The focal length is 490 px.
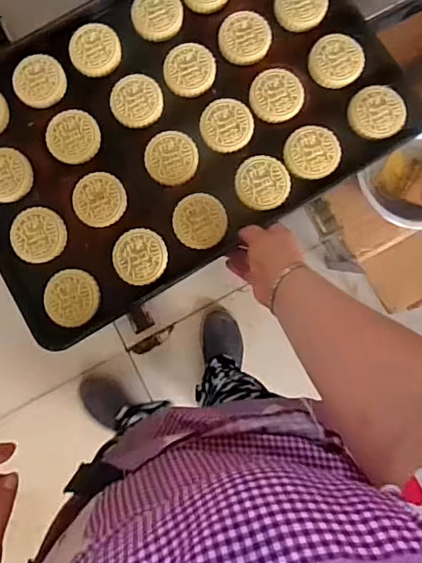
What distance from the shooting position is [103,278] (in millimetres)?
650

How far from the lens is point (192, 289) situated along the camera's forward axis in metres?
1.357

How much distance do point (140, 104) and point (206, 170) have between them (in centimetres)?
12.8

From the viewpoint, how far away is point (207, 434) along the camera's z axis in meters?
0.466

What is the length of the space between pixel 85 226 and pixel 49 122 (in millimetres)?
152

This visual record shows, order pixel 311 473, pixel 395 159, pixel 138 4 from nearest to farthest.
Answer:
pixel 311 473
pixel 138 4
pixel 395 159

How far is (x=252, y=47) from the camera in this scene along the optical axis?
2.074ft

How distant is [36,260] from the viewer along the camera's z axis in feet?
2.079

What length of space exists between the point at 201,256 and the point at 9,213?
26.1 cm

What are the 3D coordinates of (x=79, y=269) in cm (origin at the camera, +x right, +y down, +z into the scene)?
(-17.4, -1.9, 64.5)

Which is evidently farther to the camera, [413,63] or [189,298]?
[189,298]

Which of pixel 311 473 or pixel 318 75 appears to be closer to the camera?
pixel 311 473

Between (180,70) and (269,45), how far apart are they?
5.23 inches

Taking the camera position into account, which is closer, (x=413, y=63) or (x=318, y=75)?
(x=318, y=75)

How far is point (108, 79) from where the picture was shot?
63.6cm

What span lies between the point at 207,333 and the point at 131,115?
80.9 centimetres

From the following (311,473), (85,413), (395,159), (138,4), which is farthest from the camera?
(85,413)

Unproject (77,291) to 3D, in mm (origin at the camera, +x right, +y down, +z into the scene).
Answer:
(-172, 9, 636)

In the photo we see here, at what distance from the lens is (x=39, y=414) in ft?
4.137

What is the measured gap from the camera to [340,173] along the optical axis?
656 mm

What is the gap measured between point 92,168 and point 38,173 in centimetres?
7.5

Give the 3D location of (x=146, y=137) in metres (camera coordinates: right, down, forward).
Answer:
(-0.090, -0.198, 0.643)

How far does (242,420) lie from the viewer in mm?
477
